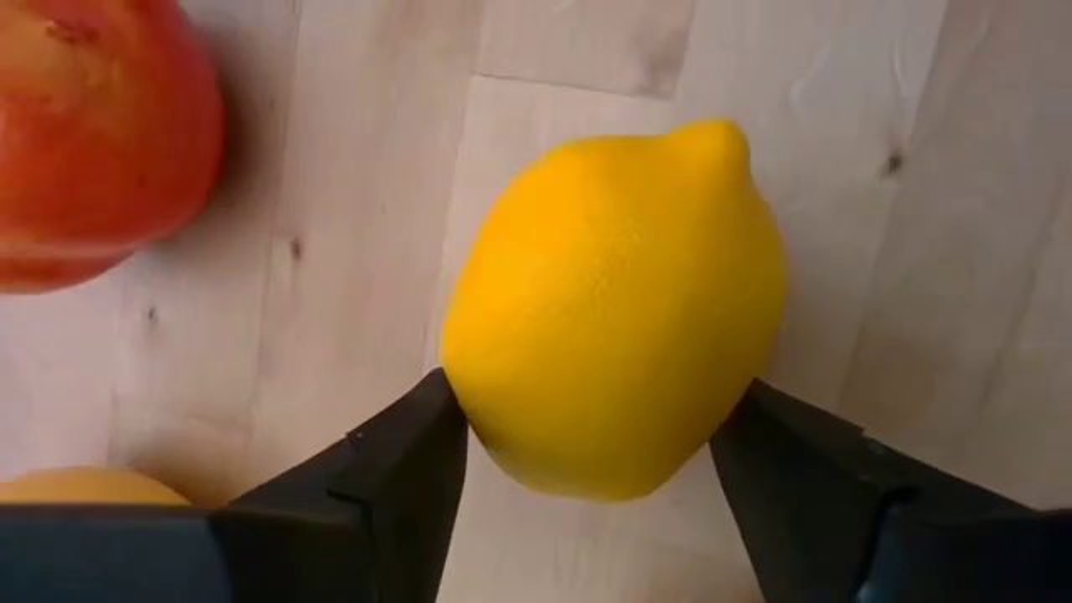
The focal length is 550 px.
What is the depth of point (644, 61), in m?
0.116
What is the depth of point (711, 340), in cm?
7.6
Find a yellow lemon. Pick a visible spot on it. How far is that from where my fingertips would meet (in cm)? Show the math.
Where the fingertips would meet: at (590, 401), depth ~ 11.0 cm
Yellow lemon: at (620, 300), depth ~ 7.4 cm
Forward = object depth - fingertip depth = 7.4 - 11.0 = -3.6 cm
Right of the fingertips ~ 0.1 cm
Down from the fingertips ~ -2.0 cm
Total distance = sqrt(forward**2 + right**2 + down**2) = sqrt((-3.6)**2 + 0.1**2 + (-2.0)**2) = 4.1 cm
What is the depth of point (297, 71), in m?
0.134
